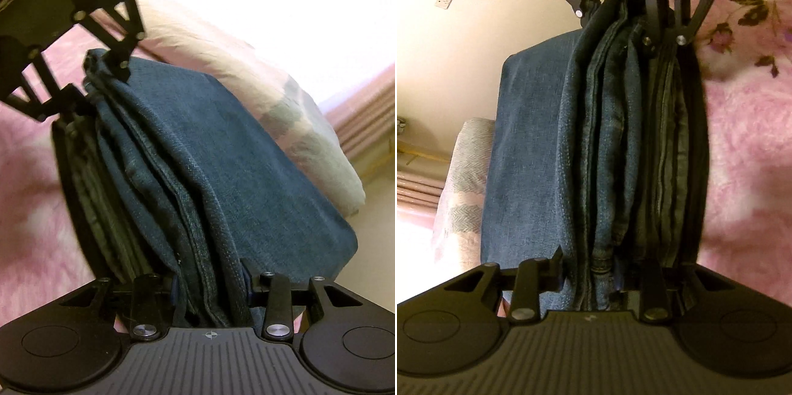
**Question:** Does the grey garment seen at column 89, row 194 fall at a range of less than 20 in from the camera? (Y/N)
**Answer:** Y.

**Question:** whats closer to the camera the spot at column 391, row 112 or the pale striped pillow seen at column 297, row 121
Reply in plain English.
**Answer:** The pale striped pillow seen at column 297, row 121.

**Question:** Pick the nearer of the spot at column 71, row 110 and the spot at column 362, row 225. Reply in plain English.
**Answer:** The closer one is the spot at column 71, row 110.

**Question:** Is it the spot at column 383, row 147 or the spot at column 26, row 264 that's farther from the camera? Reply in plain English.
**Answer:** The spot at column 383, row 147 is farther.

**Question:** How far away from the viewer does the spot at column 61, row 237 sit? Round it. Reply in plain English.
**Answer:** Roughly 8 in from the viewpoint.

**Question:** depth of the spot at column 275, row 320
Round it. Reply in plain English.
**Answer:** It's roughly 2 in from the lens.

